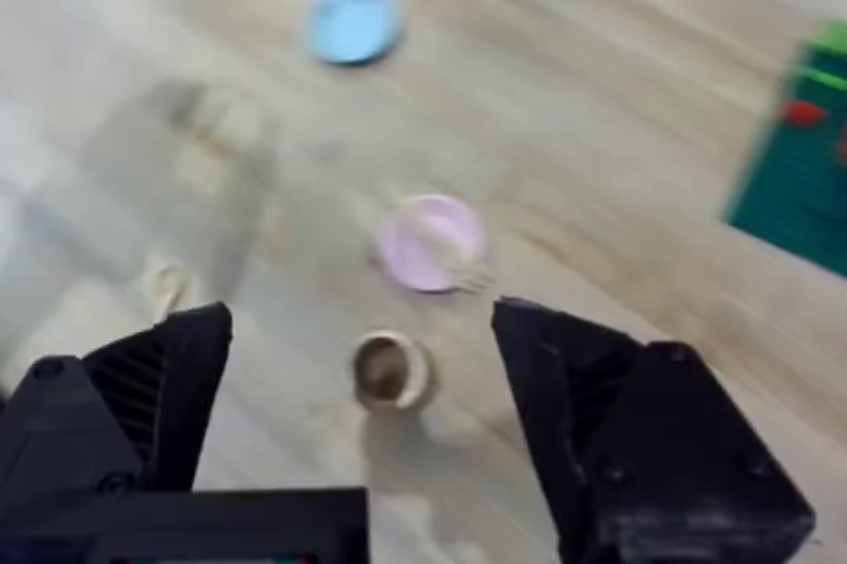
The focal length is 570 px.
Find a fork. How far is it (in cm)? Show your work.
Pixel: (458, 270)
Edges: (418, 214), (479, 290)
Span in pixels = sqrt((479 - 418)^2 + (290 - 214)^2) = 97 px
Real span ≈ 7.8 cm
Depth = focal length * real span / span in pixels = 570 * 7.8 / 97 = 45.8 cm
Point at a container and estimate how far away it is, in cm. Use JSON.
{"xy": [388, 372], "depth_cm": 40.3}
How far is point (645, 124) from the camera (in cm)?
45.3
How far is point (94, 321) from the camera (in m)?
0.509
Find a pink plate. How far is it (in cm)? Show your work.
Pixel: (418, 248)
Edges: (396, 279), (468, 207)
Span in pixels = sqrt((468 - 396)^2 + (279 - 207)^2) = 102 px
Real span ≈ 8.1 cm
Depth = focal length * real span / span in pixels = 570 * 8.1 / 102 = 45.3 cm
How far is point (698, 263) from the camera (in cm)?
42.4
